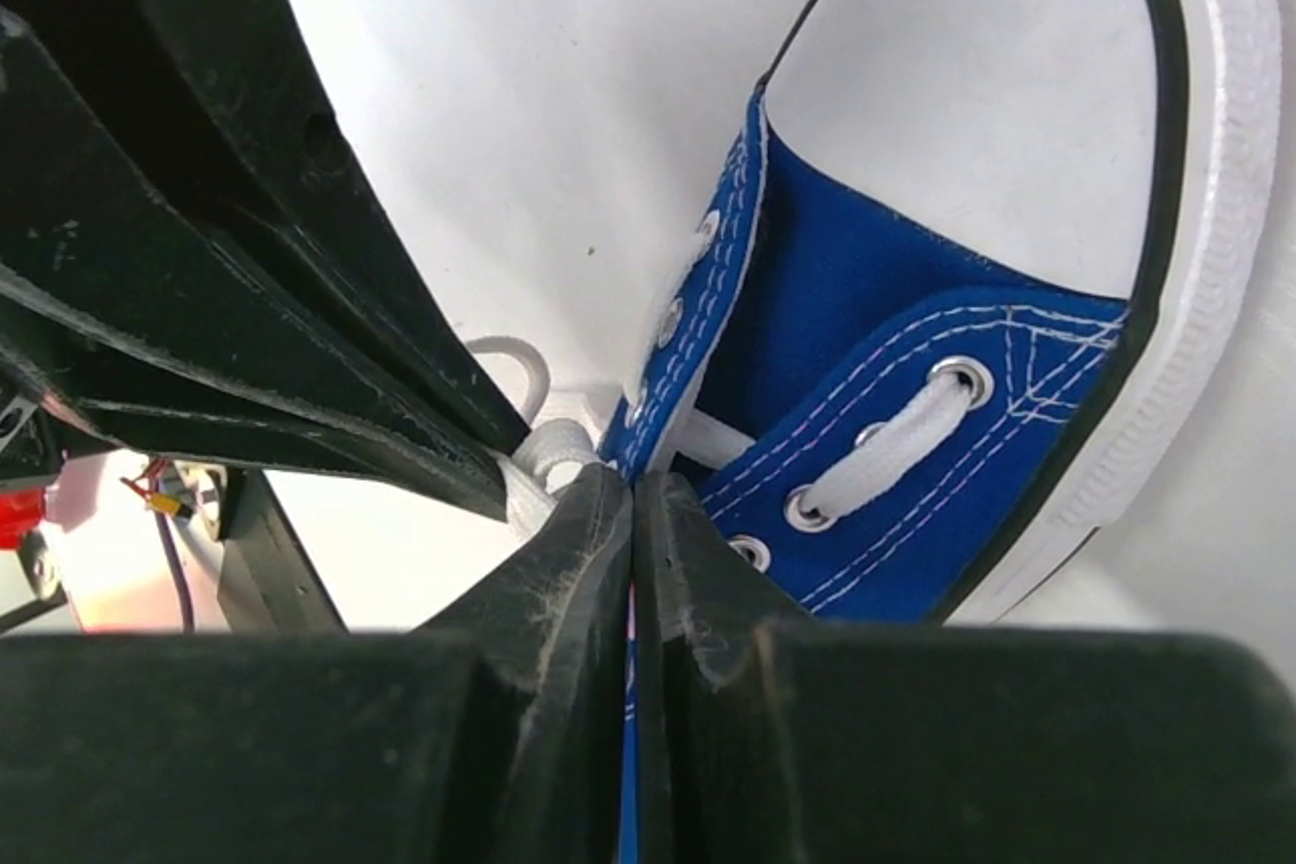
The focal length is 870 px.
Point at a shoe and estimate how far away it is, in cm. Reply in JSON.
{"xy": [941, 322], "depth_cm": 14.7}
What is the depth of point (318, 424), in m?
0.163
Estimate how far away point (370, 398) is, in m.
0.144
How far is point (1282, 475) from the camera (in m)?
0.136
